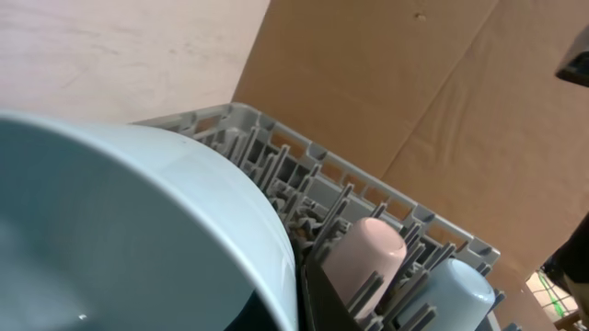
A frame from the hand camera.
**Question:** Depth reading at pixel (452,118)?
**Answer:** Pixel (452,118) lies at roughly 63.9 centimetres from the camera.

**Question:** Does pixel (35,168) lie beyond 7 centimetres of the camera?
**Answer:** Yep.

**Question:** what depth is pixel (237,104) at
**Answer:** Pixel (237,104) lies at roughly 47.9 centimetres from the camera.

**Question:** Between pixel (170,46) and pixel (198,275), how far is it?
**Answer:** Straight-line distance, pixel (198,275) to pixel (170,46): 41.4 centimetres.

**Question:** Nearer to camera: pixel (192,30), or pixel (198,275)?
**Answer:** In the comparison between pixel (192,30) and pixel (198,275), the closer to the camera is pixel (198,275).

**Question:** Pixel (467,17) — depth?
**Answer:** The distance between the camera and pixel (467,17) comes out to 57.2 centimetres.

